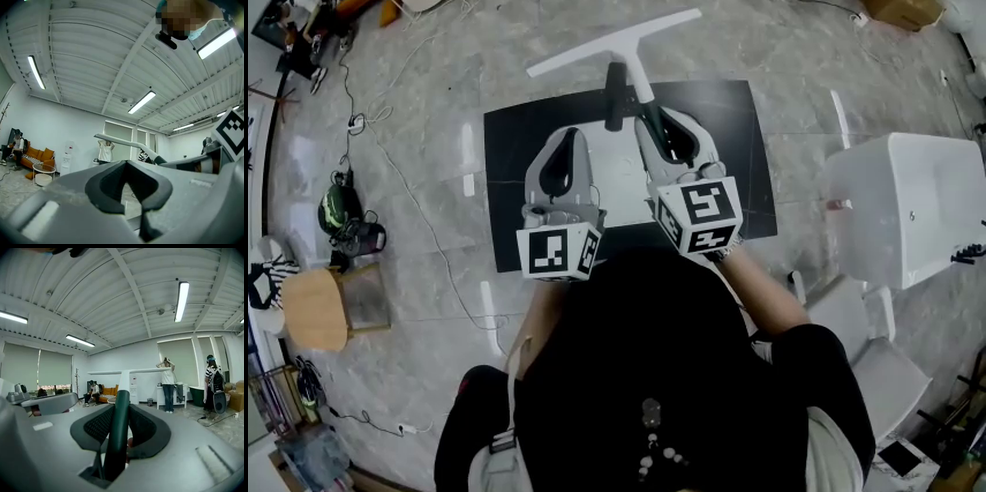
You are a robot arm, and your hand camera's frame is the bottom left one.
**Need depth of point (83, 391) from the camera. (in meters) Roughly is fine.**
It's roughly 3.57 m from the lens.

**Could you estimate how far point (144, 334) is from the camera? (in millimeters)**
Somewhere near 2504 mm.

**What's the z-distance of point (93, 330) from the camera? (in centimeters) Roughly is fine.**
Depth: 211 cm.

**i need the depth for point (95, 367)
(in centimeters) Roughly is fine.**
It's 378 cm away.

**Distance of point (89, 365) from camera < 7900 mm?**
Yes.

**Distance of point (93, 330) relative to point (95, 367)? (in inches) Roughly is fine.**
approx 82 in

